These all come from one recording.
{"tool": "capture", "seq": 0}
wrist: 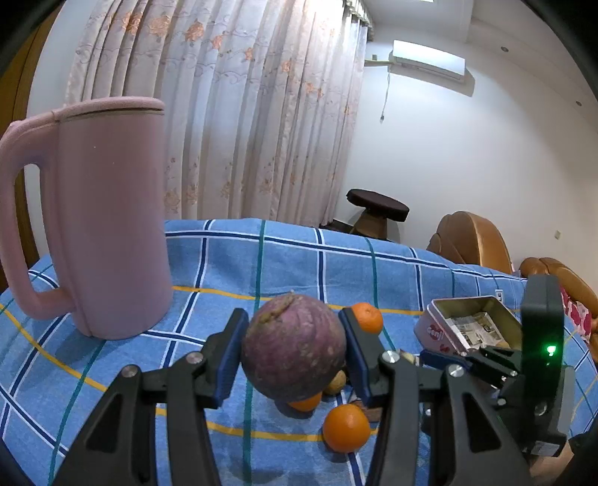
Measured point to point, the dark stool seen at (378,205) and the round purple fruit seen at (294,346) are 1.981 metres apart.
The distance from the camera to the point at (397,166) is 2.158 metres.
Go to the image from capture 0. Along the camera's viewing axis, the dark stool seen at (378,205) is 1.856 metres out.
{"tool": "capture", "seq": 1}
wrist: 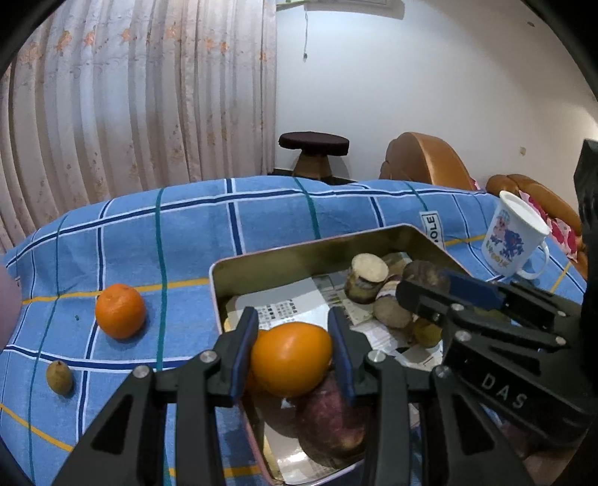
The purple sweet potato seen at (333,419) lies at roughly 0.079 metres from the camera.
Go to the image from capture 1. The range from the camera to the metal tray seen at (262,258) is 0.171 metres.
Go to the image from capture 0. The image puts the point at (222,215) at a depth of 1.140 metres.
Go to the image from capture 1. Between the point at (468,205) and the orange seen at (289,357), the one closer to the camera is the orange seen at (289,357).
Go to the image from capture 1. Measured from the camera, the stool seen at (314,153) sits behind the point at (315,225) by 1.566 metres.
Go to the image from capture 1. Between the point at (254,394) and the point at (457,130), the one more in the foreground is the point at (254,394).
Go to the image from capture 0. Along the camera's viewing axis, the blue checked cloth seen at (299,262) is 0.292 metres out.
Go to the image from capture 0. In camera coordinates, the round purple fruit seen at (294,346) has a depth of 0.079 metres.
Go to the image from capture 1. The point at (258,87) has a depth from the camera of 1.603 metres.
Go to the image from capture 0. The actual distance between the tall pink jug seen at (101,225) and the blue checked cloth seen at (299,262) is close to 0.227 metres.
